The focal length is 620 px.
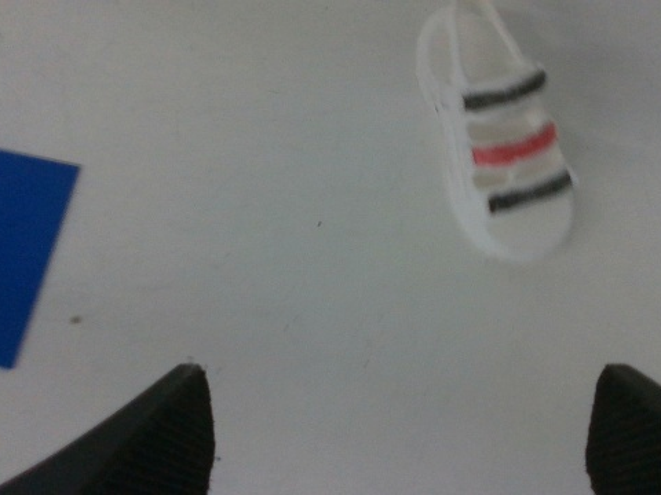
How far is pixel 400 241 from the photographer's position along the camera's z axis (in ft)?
1.006

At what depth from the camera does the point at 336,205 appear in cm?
31.1

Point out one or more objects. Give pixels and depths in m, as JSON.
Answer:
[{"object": "shoe", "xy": [499, 153], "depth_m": 0.274}]

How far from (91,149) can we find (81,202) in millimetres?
28

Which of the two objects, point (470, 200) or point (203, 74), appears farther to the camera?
point (203, 74)

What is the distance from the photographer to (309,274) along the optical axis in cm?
30.5

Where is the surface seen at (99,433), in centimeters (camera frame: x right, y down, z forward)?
(-3.2, 2.6, 9.0)

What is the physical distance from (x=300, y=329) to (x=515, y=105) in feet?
0.470

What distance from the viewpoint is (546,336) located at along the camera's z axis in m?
0.297

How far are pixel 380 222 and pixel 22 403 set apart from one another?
18.8 centimetres

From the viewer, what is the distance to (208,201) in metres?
0.312

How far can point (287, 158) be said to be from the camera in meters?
0.316

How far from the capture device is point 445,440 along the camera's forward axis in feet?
0.955

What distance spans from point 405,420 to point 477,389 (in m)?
0.037

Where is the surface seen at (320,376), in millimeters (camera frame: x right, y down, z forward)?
(-5, 61, 297)

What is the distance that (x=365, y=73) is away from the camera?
1.056 feet
